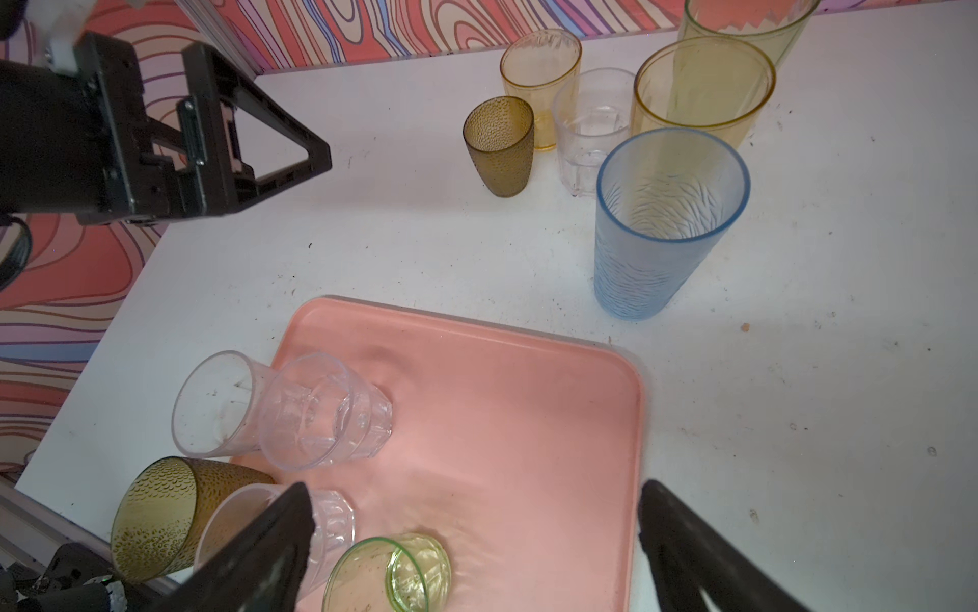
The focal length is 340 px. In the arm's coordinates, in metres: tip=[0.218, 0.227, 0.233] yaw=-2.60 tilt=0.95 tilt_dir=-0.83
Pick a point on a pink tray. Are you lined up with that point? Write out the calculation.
Pink tray: pixel (504, 468)
Where the gripper would land if lowered vertically: (534, 488)
Error right in the image ≈ -0.025 m
Error up in the image ≈ 0.015 m
Image right, in the arm's axes = (cos(yaw), sin(yaw)) = (cos(-2.60), sin(-2.60)) = (-0.857, -0.516)
Image up, in the arm's axes = (-sin(yaw), cos(yaw)) = (0.516, -0.857)
Move = error right × image right + error up × image up = -0.025 × (-0.857, -0.516) + 0.015 × (0.516, -0.857) = (0.029, 0.000) m
Target = tip + move = (0.218, 0.227) + (0.029, 0.000) = (0.247, 0.227) m
Distance to move = √(0.029² + 0.000²) = 0.029 m
Lined up (within 0.02 m)? 0.029 ≥ 0.02, so no
